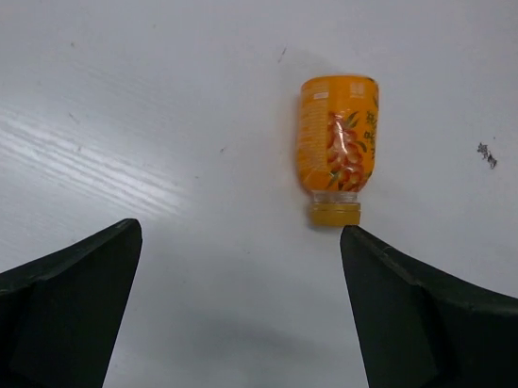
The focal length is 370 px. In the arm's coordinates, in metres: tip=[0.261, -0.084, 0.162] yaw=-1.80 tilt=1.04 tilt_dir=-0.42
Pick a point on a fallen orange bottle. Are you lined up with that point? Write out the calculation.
Fallen orange bottle: pixel (336, 144)
Going straight down, the gripper lands at: (188, 233)
Error right in the picture ≈ 0.099 m
Error up in the picture ≈ 0.066 m
Picture right, in the arm's axes = (cos(yaw), sin(yaw)) = (cos(-1.80), sin(-1.80)) = (-0.227, -0.974)
Picture up, in the arm's axes = (-sin(yaw), cos(yaw)) = (0.974, -0.227)
Move = error right * picture right + error up * picture up = 0.099 * (-0.227, -0.974) + 0.066 * (0.974, -0.227) = (0.042, -0.111) m
Target = tip + move = (0.261, -0.084) + (0.042, -0.111) = (0.303, -0.195) m
Distance to move = sqrt(0.042^2 + (-0.111)^2) = 0.119 m
Lined up (within 0.02 m)? 0.119 >= 0.02, so no
